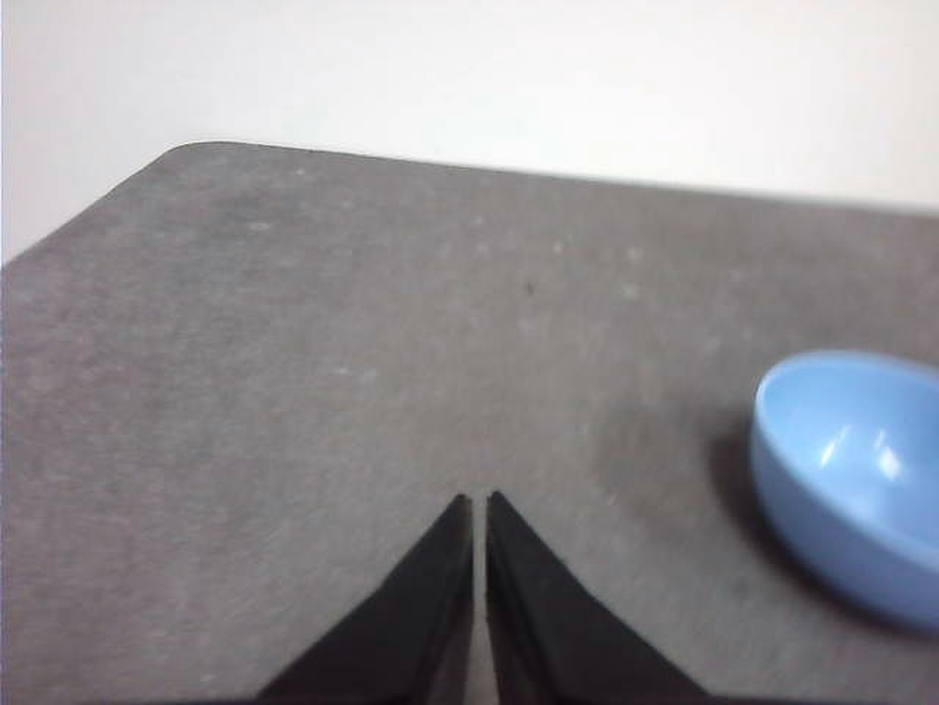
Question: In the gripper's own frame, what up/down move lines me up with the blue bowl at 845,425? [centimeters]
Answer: The gripper should go 7.7 centimeters down.

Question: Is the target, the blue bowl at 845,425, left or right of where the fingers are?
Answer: My answer: right.

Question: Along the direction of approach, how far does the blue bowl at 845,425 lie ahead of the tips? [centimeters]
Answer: 19.0 centimeters forward.

